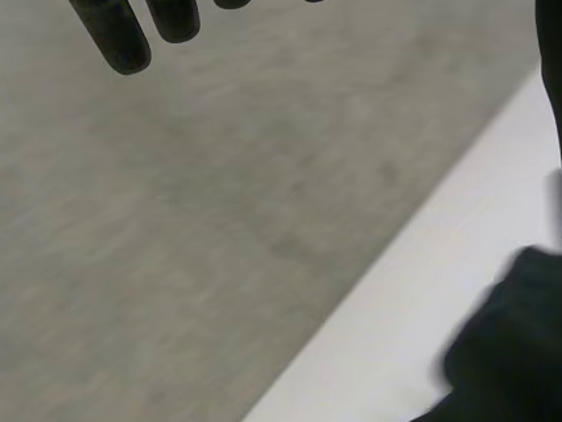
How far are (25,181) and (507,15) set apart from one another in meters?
0.75

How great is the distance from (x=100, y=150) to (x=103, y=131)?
0.02 meters

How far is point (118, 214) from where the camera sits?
0.64 meters

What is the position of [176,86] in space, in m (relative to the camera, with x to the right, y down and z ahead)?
(-0.132, -0.159, 0.660)

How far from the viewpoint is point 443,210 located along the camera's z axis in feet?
2.27

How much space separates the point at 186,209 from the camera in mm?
658

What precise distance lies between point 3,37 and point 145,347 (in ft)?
1.30

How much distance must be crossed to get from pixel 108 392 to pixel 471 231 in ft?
1.54

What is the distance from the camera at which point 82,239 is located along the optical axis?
0.63 meters

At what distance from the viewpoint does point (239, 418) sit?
0.66m

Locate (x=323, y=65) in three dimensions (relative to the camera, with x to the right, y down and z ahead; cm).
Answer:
(6.0, -20.5, 71.4)

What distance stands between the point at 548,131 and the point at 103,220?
1.931 ft

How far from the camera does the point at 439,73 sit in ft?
2.51

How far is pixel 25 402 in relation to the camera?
605mm

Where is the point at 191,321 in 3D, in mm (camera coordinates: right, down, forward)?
(-108, 134, 656)

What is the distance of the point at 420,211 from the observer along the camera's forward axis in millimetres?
737

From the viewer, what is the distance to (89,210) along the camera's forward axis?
0.63 meters

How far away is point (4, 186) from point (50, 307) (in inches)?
5.77
